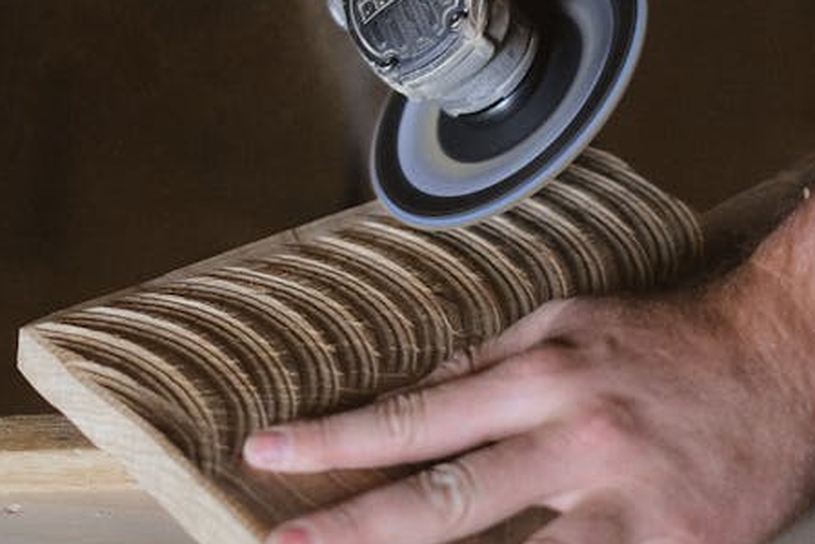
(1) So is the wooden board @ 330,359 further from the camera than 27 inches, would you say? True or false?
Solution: true
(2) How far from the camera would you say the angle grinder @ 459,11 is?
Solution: 38.0 inches
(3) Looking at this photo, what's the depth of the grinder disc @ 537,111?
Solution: 39.5 inches
